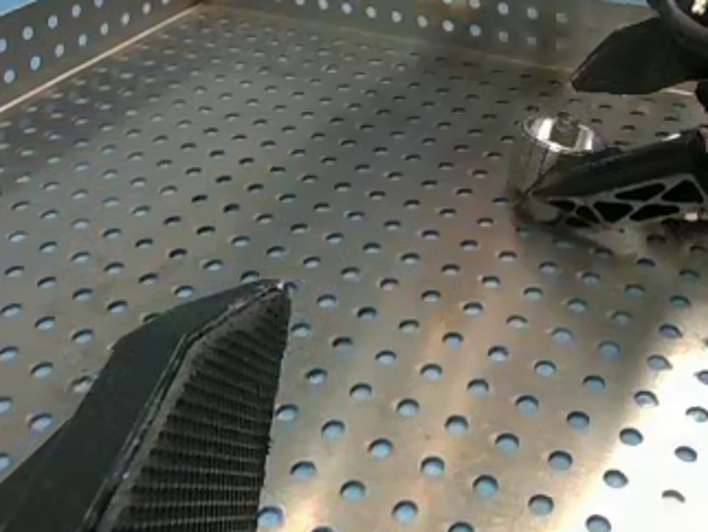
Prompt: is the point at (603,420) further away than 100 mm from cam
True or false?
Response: true

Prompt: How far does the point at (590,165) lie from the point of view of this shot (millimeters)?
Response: 266 mm

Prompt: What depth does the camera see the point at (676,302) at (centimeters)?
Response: 24.9 cm

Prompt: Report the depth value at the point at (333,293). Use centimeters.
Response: 26.6 cm

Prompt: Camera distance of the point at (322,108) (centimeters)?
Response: 35.8 cm

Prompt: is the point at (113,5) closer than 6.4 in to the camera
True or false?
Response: false

